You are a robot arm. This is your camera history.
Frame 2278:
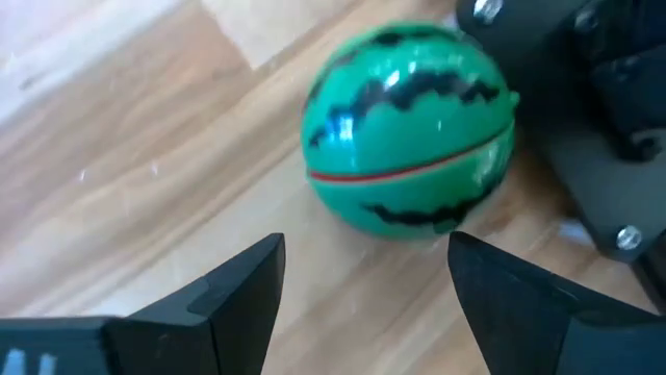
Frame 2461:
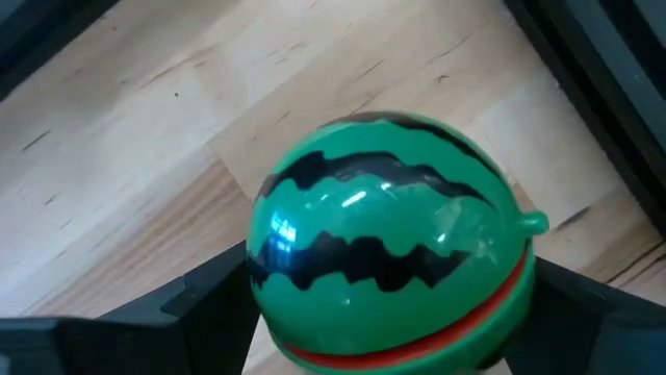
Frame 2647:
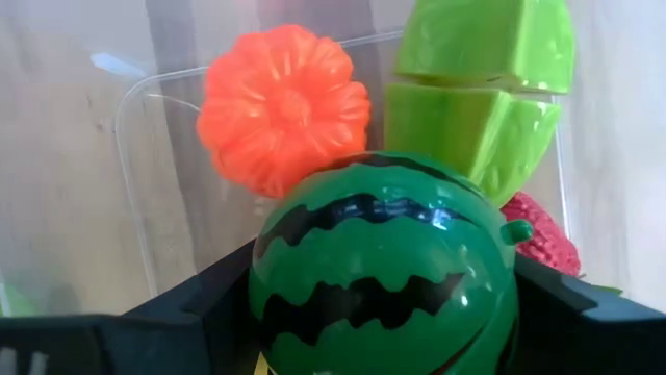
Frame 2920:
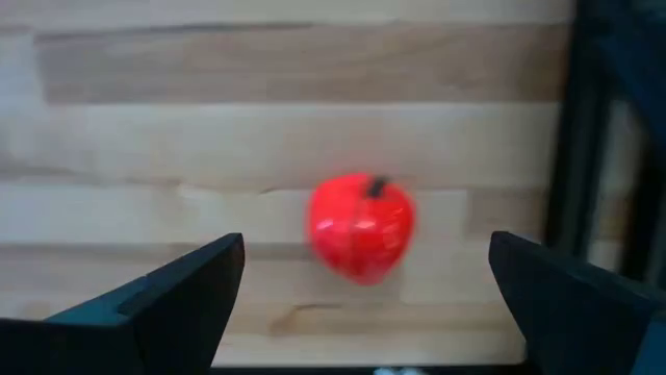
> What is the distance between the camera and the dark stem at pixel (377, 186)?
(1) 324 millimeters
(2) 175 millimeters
2
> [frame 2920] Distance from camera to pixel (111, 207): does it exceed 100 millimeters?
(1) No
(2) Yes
2
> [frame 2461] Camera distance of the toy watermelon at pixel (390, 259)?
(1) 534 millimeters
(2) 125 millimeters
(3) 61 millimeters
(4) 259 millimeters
3
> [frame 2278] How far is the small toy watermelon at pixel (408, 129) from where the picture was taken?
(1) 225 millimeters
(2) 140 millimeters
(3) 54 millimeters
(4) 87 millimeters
4
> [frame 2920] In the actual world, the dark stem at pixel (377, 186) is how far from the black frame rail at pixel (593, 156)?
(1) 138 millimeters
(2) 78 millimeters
1
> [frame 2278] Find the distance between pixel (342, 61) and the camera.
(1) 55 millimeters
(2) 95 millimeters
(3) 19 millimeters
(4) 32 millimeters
2
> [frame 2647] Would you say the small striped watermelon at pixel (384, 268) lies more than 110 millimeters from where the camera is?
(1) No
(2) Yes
1
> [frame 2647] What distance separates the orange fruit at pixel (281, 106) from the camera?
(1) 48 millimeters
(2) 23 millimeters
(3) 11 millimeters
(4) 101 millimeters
4
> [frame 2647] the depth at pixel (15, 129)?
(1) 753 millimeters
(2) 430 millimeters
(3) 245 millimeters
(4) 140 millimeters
4
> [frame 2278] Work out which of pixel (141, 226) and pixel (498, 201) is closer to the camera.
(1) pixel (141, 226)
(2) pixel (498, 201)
1
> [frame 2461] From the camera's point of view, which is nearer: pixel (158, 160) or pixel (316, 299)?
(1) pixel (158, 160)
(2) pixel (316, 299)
2
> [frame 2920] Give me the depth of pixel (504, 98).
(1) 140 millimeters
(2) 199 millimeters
2
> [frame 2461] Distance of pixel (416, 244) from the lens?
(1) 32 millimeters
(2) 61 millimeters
2
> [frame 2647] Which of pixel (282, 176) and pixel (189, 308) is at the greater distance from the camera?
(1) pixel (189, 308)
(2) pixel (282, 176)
2
